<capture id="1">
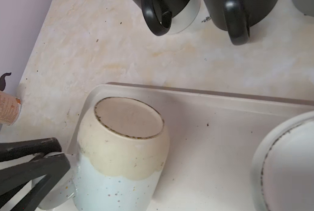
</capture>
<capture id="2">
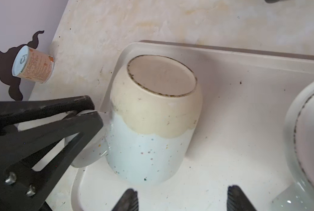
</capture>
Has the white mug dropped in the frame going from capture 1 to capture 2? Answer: no
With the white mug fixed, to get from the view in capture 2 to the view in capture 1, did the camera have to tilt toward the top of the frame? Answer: yes
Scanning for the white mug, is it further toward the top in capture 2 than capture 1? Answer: yes
